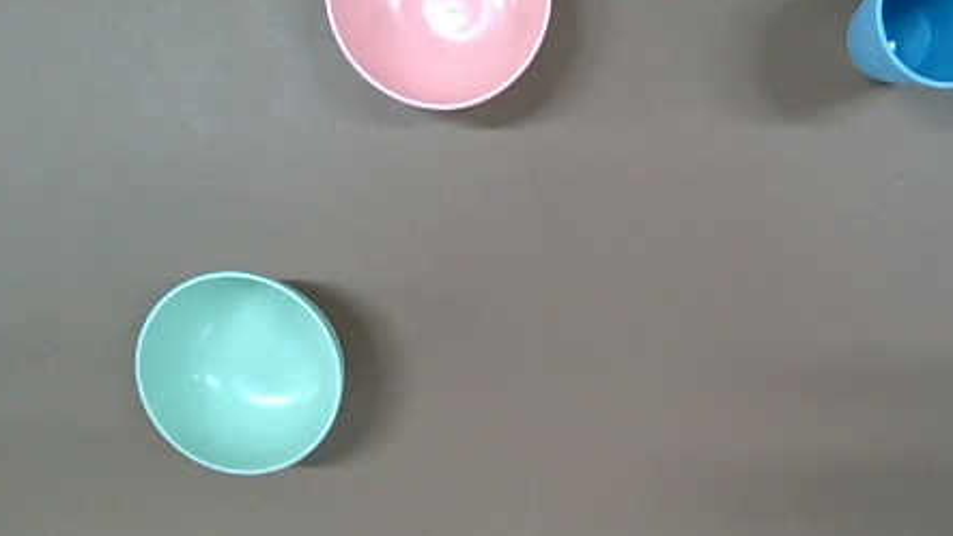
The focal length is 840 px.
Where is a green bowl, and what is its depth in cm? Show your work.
Location: (237, 356)
Opposite edges: (138, 339), (338, 406)
Span in pixels = √((338 − 138)² + (406 − 339)²) = 211 px
Physical span ≈ 13.3 cm
Distance from the camera = focal length × physical span / span in pixels = 840 × 13.3 / 211 = 52.9 cm
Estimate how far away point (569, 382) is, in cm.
58.8
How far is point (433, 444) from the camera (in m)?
0.599
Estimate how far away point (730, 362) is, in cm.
58.3
